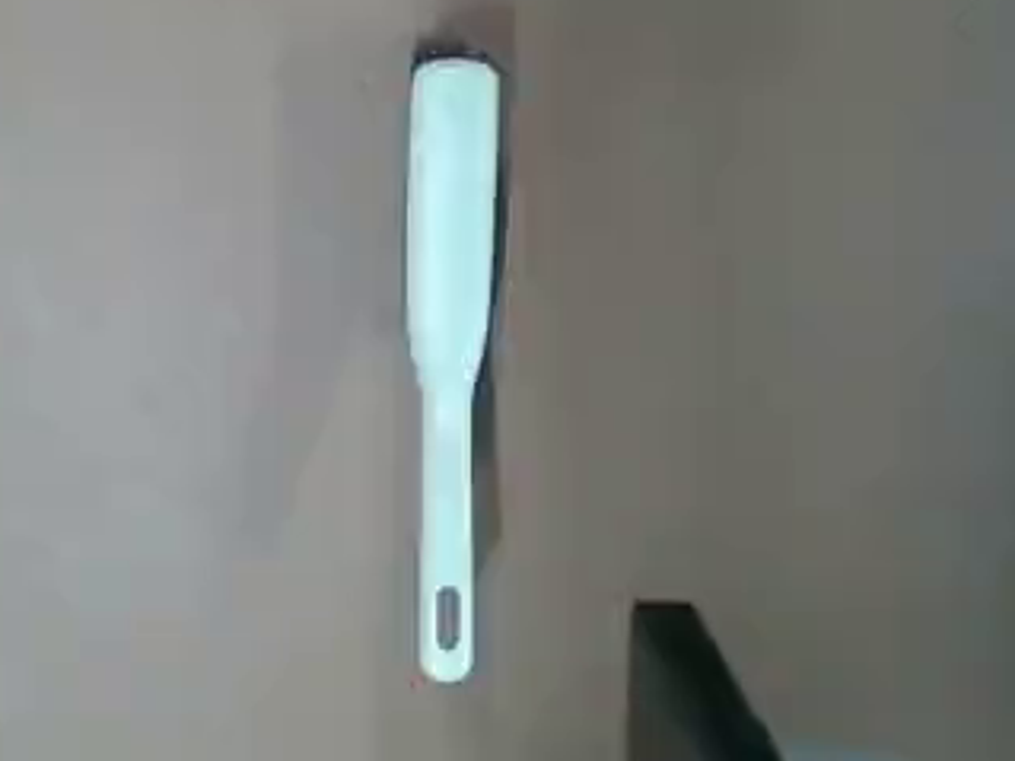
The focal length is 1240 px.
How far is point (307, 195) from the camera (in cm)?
60.5
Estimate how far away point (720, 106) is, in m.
0.599
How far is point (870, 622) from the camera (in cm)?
63.2
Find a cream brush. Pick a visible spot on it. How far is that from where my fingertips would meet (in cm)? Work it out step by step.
Where the fingertips would meet: pixel (274, 622), depth ≈ 15.6 cm
Cream brush: pixel (453, 269), depth ≈ 55.1 cm
Ahead = object depth - fingertip depth = 55.1 - 15.6 = 39.5 cm
Right of the fingertips ≈ 5.9 cm
Down from the fingertips ≈ -2.9 cm
Total distance = sqrt(ahead^2 + right^2 + down^2) = sqrt(39.5^2 + 5.9^2 + (-2.9)^2) = 40.0 cm
